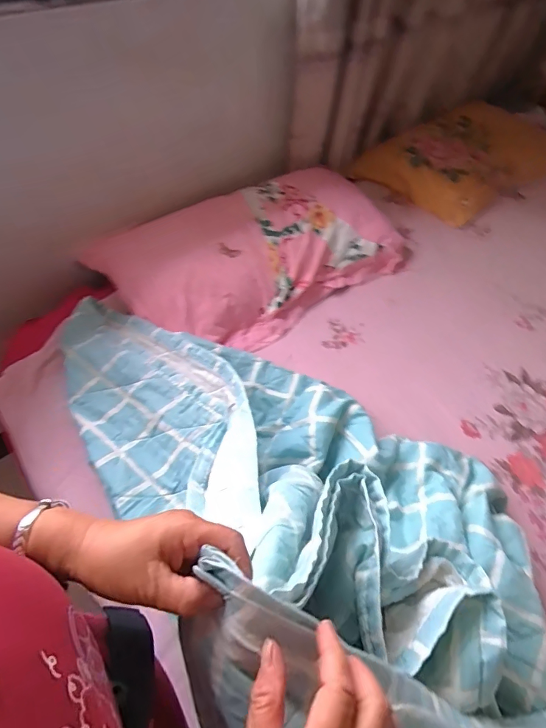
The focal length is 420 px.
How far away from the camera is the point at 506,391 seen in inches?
34.08

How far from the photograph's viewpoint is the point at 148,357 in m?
0.788

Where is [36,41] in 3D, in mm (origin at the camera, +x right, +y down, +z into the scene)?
(-360, -492, 632)

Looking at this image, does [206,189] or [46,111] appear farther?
[206,189]

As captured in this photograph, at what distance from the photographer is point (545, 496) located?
0.747m

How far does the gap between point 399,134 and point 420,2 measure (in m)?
0.357

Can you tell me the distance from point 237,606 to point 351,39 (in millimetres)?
1077

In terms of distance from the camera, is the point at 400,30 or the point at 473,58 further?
the point at 473,58

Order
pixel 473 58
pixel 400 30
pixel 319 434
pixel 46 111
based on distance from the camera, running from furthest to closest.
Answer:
1. pixel 473 58
2. pixel 400 30
3. pixel 46 111
4. pixel 319 434

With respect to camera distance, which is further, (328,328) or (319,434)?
(328,328)

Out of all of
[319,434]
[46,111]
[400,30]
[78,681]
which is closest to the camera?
[78,681]

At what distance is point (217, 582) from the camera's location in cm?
29.9

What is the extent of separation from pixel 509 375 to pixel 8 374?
40.41 inches

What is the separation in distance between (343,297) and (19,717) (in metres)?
0.890

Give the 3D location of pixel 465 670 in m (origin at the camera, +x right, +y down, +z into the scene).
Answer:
(0.194, 0.305, 0.433)

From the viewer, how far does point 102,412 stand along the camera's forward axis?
761 mm

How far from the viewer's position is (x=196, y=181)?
140.2 cm

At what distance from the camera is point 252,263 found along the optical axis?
912mm

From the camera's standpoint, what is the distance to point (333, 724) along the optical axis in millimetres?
246

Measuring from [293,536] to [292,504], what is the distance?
4.4 centimetres

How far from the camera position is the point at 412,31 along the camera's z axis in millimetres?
1009

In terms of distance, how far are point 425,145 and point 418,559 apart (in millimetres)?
1145

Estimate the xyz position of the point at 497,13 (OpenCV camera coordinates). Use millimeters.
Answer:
(673, -1050, 1175)
